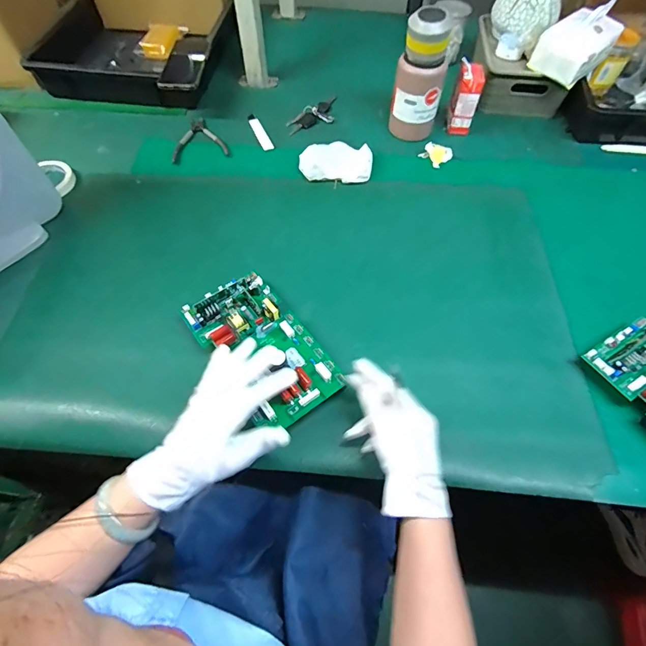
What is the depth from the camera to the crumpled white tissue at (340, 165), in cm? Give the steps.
Opposite edges: (298, 159), (372, 164)
Physical size across the line of sight ~ 14.2 cm
Size in pixels = sqrt((372 - 298)**2 + (164 - 159)**2) = 74 px
Focal length ~ 390 px
Distance = focal length * physical size / size in pixels = 390 * 14.2 / 74 = 74.8 cm
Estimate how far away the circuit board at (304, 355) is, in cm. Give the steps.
Opposite edges: (218, 286), (305, 415)
Physical size across the line of sight ~ 20.4 cm
Size in pixels = sqrt((305 - 218)**2 + (415 - 286)**2) = 156 px
Distance = focal length * physical size / size in pixels = 390 * 20.4 / 156 = 51.0 cm
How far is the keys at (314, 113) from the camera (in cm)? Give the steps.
Opposite edges: (290, 135), (335, 97)
Physical size across the line of sight ~ 12.7 cm
Size in pixels = sqrt((335 - 290)**2 + (135 - 97)**2) = 59 px
Distance = focal length * physical size / size in pixels = 390 * 12.7 / 59 = 83.9 cm
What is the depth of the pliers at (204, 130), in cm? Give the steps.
Opposite edges: (172, 153), (230, 153)
Physical size across the line of sight ~ 12.1 cm
Size in pixels = 230 - 172 = 58 px
Distance = focal length * physical size / size in pixels = 390 * 12.1 / 58 = 81.4 cm
